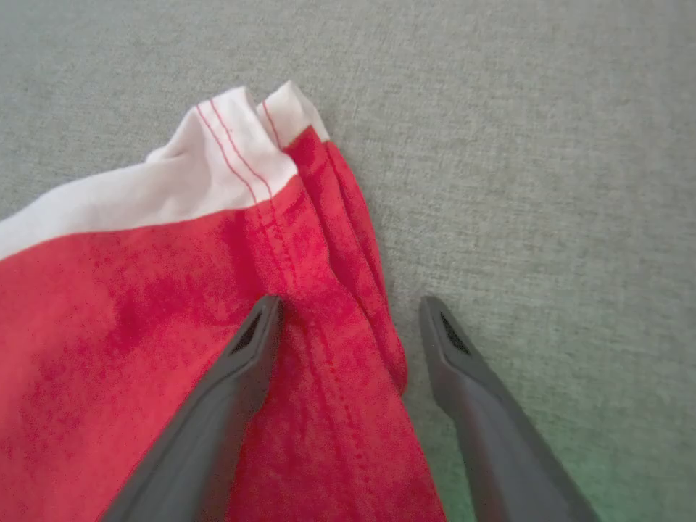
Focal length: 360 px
Measured from the camera, the farther of the surface at (58, 360) and the surface at (50, 53) is the surface at (50, 53).
The distance of the surface at (220, 373) from the surface at (488, 135) is about 11.3cm.
The picture puts the surface at (488, 135) at a depth of 12.5cm.
Seen from the camera, the surface at (120, 178) lies at a depth of 12.4cm.
The camera is separated from the surface at (220, 373) by 8.0cm.
The distance of the surface at (120, 178) from the surface at (50, 53) is about 11.4cm.
